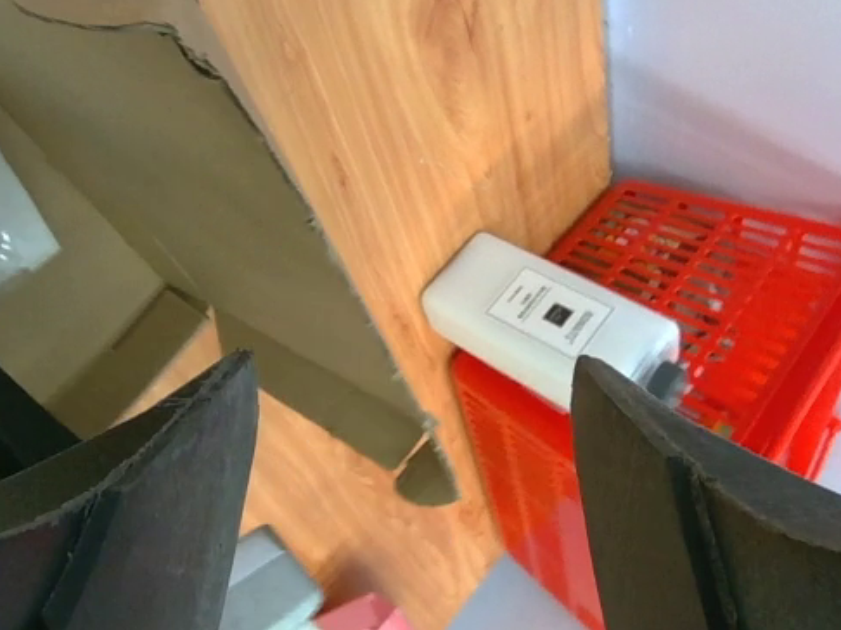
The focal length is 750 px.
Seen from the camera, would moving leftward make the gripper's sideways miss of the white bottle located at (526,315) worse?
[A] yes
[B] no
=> [A] yes
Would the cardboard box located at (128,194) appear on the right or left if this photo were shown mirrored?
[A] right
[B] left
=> [A] right
